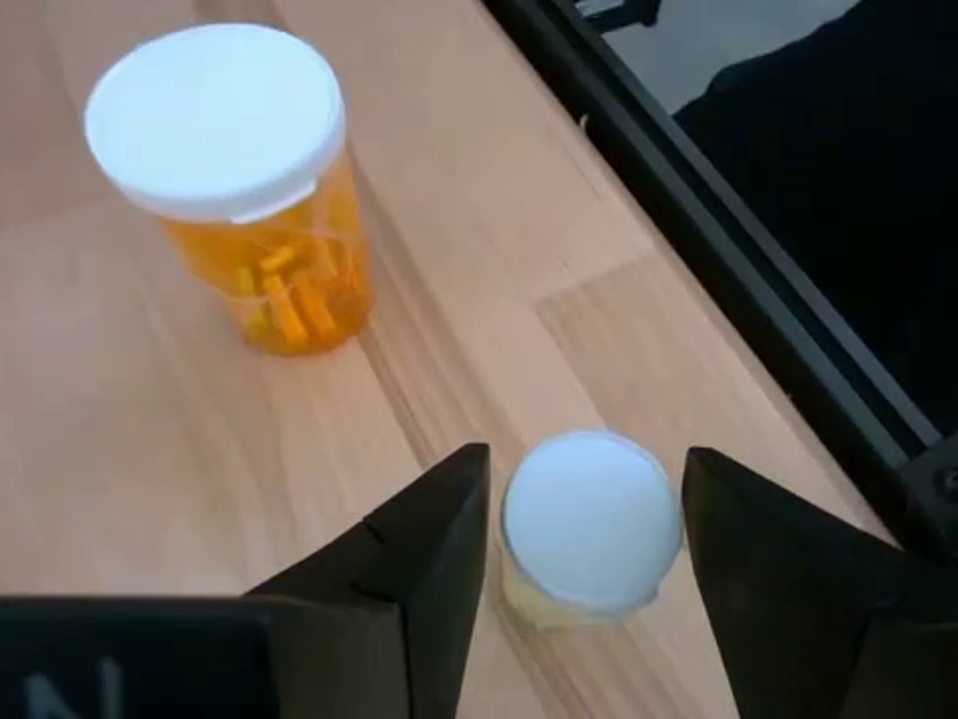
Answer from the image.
Operator: If the orange bottle at x=228, y=190 slides right in the image, does the sideways gap between it and the small pale bottle at x=583, y=524 get smaller?
Robot: yes
Operator: With image x growing to the right, if the target is the small pale bottle at x=583, y=524 and the gripper is at the orange bottle at x=228, y=190, is the error (target x minus gripper x) positive or negative?
Robot: positive
Operator: Counting pixel rows from the top of the image, which of the small pale bottle at x=583, y=524 or the orange bottle at x=228, y=190 has the lower row index?
Robot: the orange bottle
